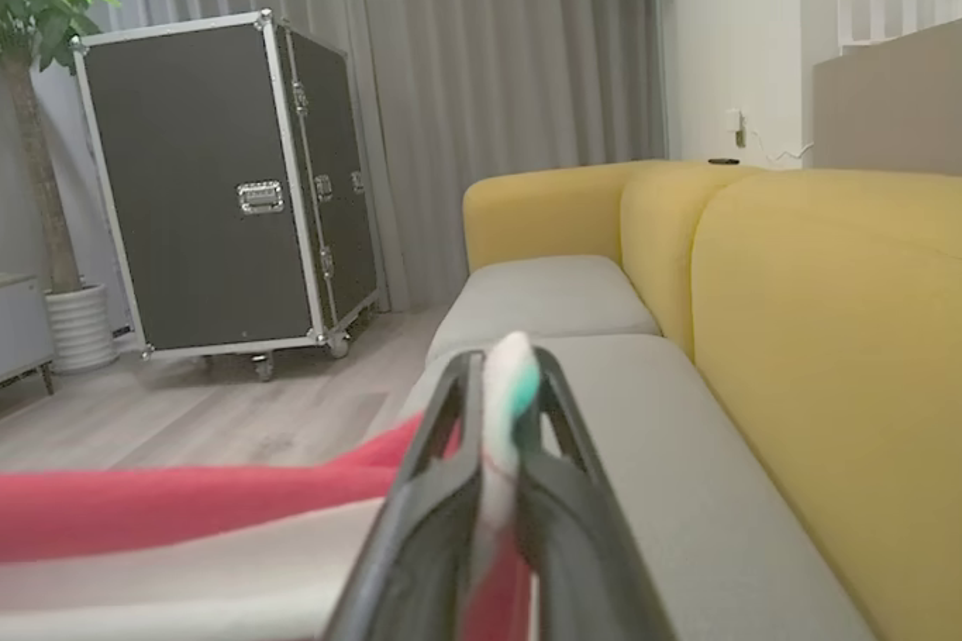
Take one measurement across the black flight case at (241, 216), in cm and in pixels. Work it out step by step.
Real span ≈ 123.0 cm
Edges: (200, 19), (273, 367)
Span in the image = √((273 - 200)² + (367 - 19)²) = 356 px
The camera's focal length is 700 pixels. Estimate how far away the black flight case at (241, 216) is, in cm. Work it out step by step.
Depth = focal length × real span / span in the image = 700 × 123.0 / 356 = 241.9 cm
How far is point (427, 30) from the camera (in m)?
3.317
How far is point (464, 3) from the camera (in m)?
3.280
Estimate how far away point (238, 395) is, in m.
2.454
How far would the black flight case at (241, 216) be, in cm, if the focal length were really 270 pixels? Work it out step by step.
Depth = focal length × real span / span in the image = 270 × 123.0 / 356 = 93.3 cm
